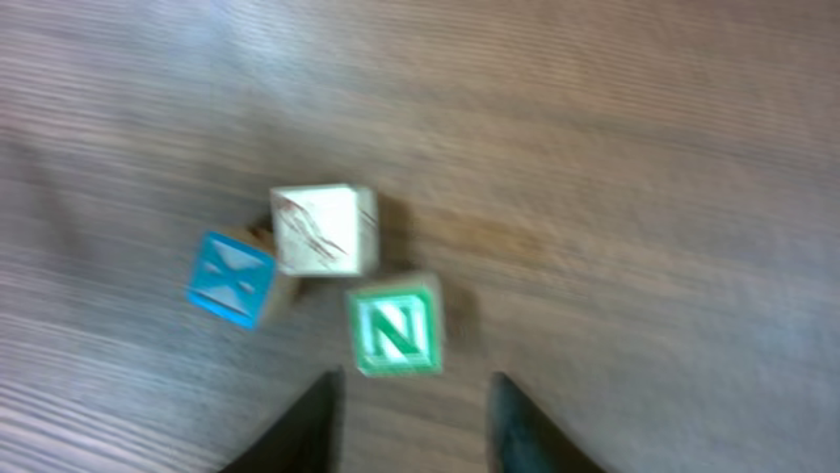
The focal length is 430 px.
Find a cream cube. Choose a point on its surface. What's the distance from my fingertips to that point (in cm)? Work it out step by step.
Where the fingertips would meet: at (414, 391), depth ≈ 9.5 cm
Cream cube: at (324, 214), depth ≈ 14.7 cm
Ahead = object depth − fingertip depth = 14.7 − 9.5 = 5.2 cm
Right of the fingertips ≈ -3.1 cm
Down from the fingertips ≈ -4.2 cm
Total distance = √(ahead² + right² + down²) = √(5.2² + (-3.1)² + (-4.2)²) = 7.4 cm
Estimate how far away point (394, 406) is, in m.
0.18
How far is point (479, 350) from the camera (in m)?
0.17
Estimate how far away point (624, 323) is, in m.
0.17
